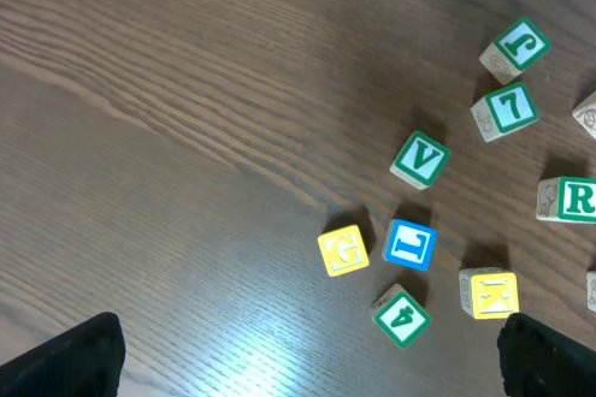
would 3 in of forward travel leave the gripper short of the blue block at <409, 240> Yes.
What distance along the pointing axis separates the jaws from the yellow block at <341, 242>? 16.4 cm.
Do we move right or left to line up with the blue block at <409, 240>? Right.
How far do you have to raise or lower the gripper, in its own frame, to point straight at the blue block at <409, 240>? Down: 7.3 cm.
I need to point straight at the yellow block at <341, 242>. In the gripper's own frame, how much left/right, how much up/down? Right: 2.4 cm; down: 7.7 cm.
